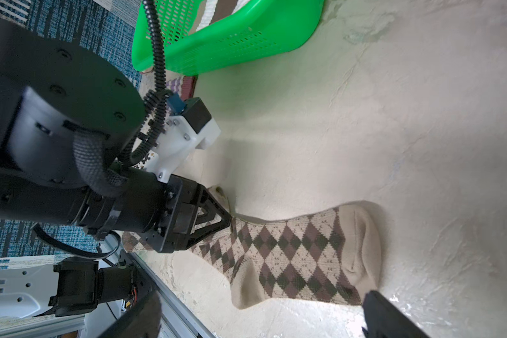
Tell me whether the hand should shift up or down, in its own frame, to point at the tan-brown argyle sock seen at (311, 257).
Down
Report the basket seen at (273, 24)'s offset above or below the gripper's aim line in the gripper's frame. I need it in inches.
Up by 4.9 in
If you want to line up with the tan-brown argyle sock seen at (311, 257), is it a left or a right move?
Right
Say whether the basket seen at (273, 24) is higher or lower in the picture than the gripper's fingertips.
Higher
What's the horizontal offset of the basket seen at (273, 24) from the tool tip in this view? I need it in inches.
Right by 0.4 in
